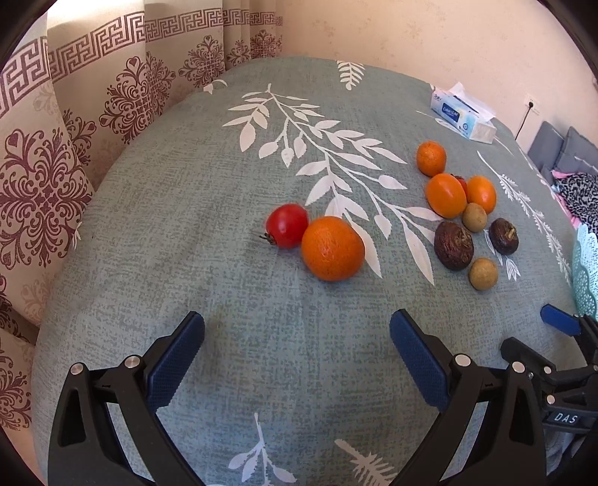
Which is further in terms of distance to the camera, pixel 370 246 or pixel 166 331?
pixel 370 246

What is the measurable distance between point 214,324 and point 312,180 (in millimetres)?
137

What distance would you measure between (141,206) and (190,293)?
3.39 inches

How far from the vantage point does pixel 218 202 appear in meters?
0.166

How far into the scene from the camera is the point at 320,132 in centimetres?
23.9

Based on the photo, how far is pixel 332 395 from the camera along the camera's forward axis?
0.331 feet

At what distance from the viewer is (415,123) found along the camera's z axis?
282 mm

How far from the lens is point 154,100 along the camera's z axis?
12.05 inches

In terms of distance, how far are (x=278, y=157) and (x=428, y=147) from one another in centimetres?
15.6

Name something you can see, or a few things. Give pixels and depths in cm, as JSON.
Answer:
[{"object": "red tomato", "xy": [287, 225], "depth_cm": 13.6}, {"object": "grey-green leaf-print cloth", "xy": [224, 284], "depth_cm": 13.1}, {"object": "orange", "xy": [333, 249], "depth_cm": 12.0}]

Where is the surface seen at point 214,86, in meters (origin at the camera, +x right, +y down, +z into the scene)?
(-0.142, -0.277, 0.309)

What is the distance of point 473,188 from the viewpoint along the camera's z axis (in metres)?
0.182

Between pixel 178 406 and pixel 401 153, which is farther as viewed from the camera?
pixel 401 153

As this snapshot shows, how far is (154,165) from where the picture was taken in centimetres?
17.2

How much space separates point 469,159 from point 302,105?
10.06 inches

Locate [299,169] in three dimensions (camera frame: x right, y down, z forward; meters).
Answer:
(0.002, -0.070, 0.197)

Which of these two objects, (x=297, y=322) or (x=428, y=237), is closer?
(x=297, y=322)

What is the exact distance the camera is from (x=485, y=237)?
0.568 ft
